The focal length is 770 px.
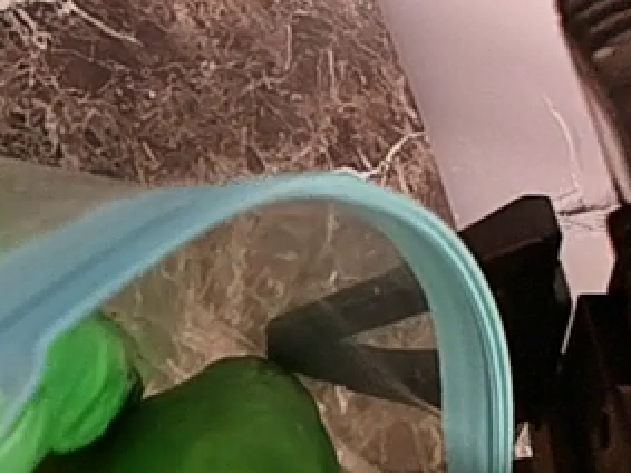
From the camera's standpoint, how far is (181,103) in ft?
1.208

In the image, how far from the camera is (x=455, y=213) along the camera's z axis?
74.4 centimetres

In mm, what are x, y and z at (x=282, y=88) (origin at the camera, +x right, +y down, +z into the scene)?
(-19, -90, 460)

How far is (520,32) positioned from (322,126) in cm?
29.0

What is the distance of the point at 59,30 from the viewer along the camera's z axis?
0.307 meters

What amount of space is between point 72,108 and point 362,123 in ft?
0.929

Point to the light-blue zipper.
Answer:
(119,237)

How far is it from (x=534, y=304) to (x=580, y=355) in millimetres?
17

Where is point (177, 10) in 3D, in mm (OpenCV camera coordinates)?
(-69, -120, 388)

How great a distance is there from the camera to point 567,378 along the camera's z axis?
192 millimetres

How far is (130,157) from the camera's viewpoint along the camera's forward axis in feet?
1.069

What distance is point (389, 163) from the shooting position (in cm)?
57.1

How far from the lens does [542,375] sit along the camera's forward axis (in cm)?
19.8

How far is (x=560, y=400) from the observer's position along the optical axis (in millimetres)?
194

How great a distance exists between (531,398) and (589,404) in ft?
0.087
